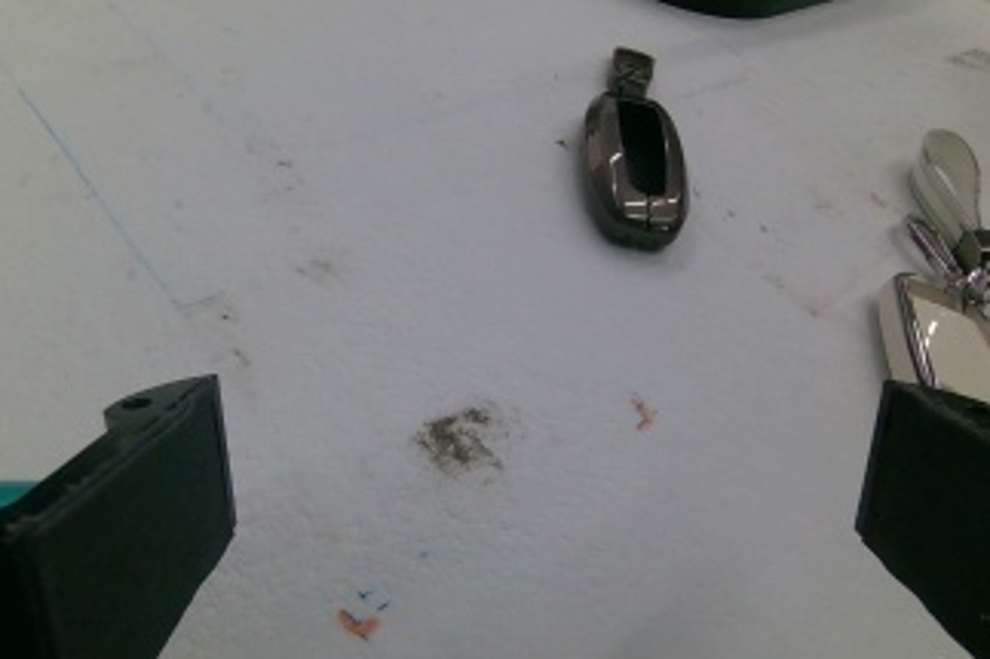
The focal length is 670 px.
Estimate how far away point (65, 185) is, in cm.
21.2
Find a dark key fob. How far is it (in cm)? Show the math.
Pixel: (632, 157)
Edge pixels: (583, 158), (677, 144)
Size in pixels = sqrt((677 - 583)**2 + (158 - 144)**2) = 95 px
Physical size ~ 3.8 cm
Depth = focal length * physical size / size in pixels = 670 * 3.8 / 95 = 26.8 cm
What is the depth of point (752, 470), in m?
0.189
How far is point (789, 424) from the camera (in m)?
0.202
